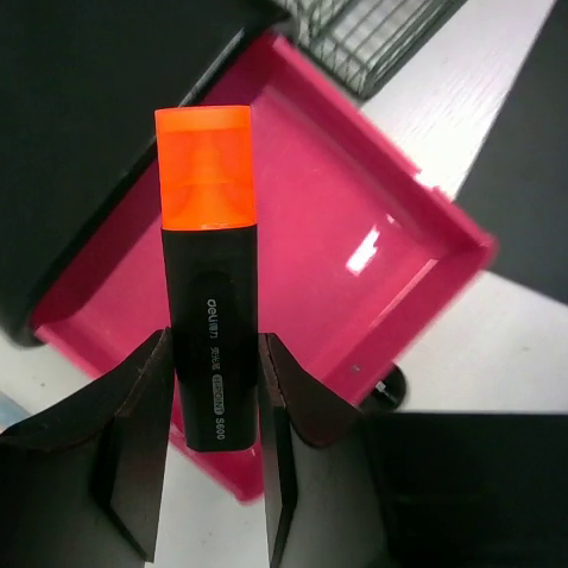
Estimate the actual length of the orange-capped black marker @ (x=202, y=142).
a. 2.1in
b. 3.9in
b.
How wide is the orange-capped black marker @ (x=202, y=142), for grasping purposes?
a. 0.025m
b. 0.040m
a.
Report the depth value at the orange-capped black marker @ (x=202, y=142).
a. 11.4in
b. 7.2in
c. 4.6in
c.
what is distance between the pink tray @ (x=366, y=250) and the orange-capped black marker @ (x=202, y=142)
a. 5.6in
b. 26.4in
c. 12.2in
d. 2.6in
a.
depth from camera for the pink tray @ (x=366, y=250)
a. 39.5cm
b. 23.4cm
b.
